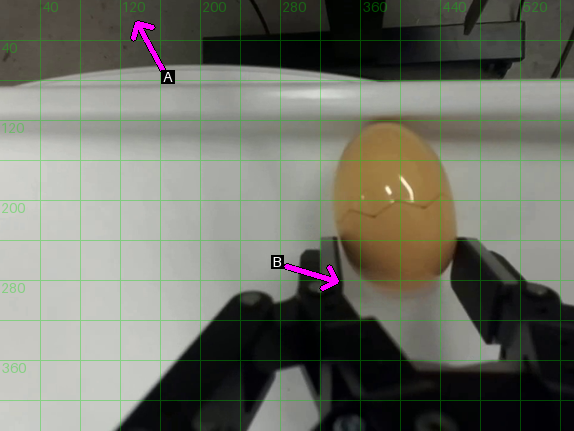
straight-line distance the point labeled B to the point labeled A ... 109.6 cm
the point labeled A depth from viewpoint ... 105.2 cm
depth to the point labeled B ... 13.1 cm
